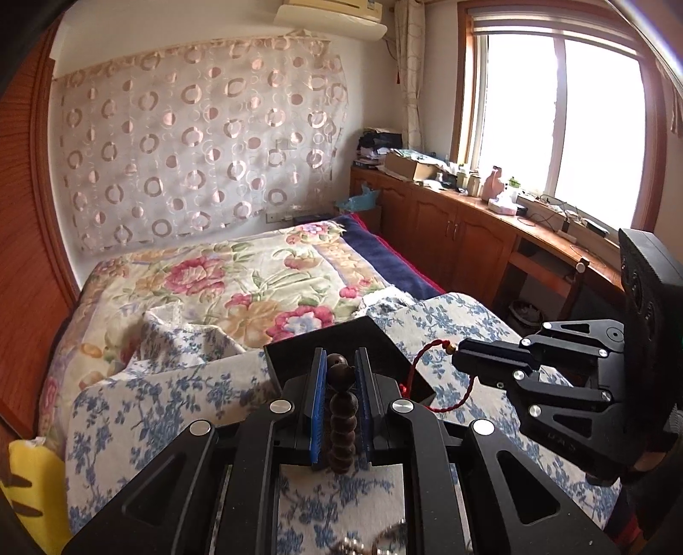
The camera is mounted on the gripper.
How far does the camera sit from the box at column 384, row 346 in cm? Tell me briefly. Approximately 28 cm.
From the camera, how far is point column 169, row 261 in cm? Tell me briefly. Around 103 cm.
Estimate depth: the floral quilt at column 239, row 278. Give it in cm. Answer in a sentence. It's about 97 cm away.
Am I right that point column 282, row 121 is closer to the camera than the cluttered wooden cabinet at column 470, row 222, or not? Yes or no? No.
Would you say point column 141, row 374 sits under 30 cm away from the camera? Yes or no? No.
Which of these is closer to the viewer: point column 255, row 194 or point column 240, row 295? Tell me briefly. point column 240, row 295
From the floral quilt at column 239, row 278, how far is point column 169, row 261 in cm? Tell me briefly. Approximately 41 cm.
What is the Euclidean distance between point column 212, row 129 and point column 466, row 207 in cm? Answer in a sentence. My estimate is 172 cm.
